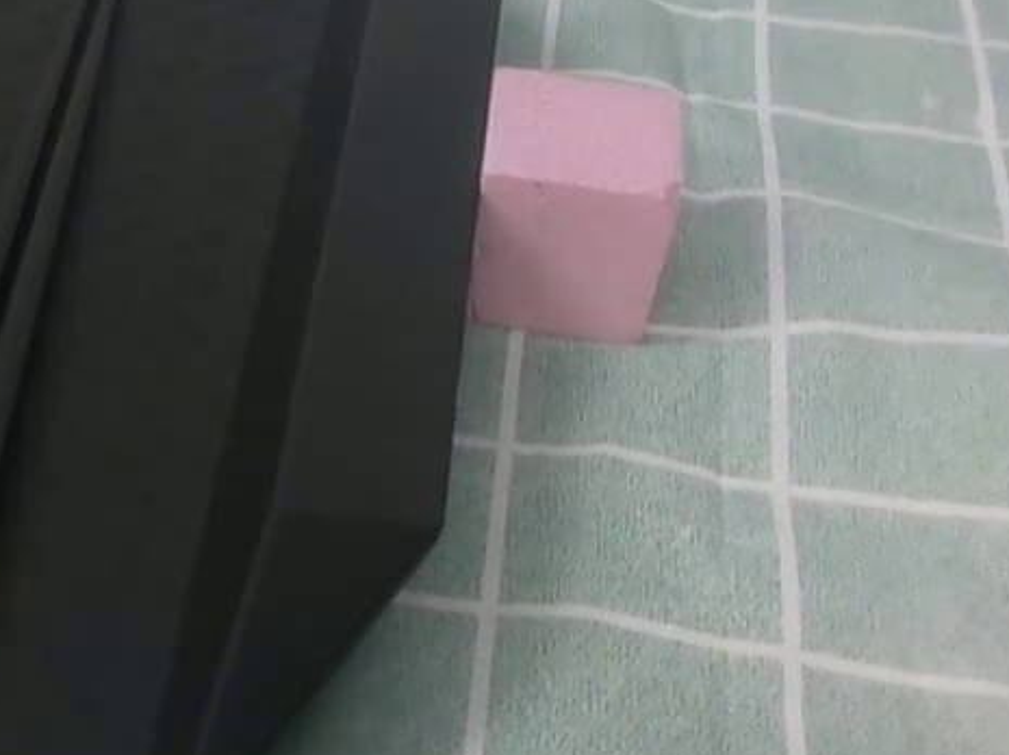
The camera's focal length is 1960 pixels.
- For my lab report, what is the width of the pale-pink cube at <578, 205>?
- Approx. 3.5 cm
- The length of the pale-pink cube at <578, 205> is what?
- Approx. 5.0 cm
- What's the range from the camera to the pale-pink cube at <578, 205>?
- Approx. 35.3 cm
